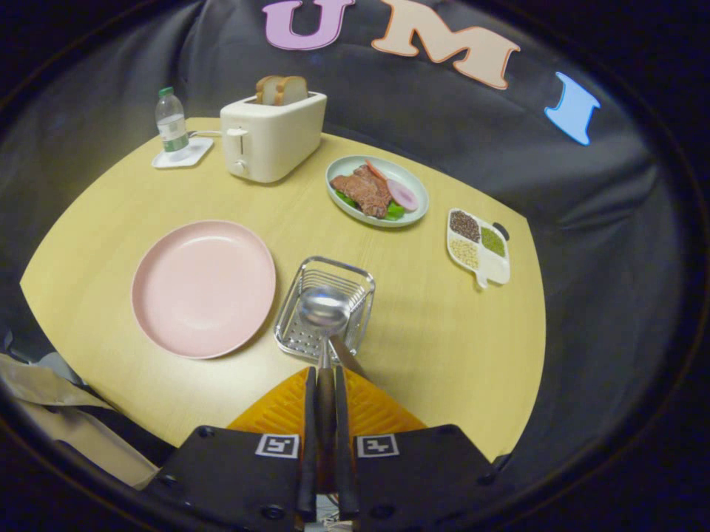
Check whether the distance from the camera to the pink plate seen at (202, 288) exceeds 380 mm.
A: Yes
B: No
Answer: B
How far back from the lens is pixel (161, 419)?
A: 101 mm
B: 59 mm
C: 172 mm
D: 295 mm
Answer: C
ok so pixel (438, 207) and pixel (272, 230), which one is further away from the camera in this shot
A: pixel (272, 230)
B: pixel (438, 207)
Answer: B
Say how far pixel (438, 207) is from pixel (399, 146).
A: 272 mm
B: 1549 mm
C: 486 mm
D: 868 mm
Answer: A
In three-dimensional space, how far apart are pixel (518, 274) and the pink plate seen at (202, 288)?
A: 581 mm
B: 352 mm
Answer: A
